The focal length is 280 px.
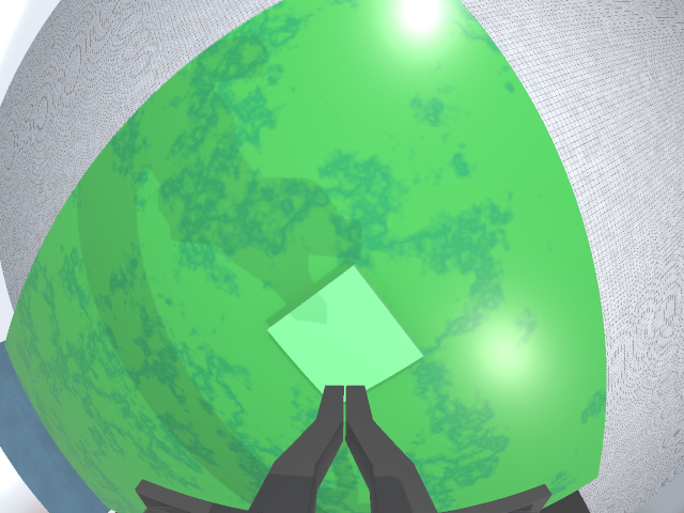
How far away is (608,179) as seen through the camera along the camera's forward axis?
86.2 cm

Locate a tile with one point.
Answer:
[345, 335]

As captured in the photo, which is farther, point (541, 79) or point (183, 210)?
point (541, 79)

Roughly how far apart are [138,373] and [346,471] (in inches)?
9.21

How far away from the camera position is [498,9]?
81.8 cm

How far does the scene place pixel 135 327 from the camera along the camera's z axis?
221 millimetres

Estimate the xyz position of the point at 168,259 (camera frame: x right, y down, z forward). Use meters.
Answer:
(-0.141, 0.002, 0.201)

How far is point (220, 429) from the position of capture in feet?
0.730

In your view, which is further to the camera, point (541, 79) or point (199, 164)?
point (541, 79)

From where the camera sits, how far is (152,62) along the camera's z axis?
1101 mm

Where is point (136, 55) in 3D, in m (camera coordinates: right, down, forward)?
(-1.265, -1.239, 1.110)

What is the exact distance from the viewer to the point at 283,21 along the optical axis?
159 millimetres

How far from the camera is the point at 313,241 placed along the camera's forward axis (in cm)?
18.0

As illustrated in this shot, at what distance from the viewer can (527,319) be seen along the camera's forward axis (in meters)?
0.166

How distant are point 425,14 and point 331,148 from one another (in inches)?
4.93

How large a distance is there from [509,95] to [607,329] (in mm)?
1540

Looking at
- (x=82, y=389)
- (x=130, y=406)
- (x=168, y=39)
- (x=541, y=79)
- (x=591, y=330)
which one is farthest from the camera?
(x=168, y=39)

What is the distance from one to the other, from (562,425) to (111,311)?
17.92 inches
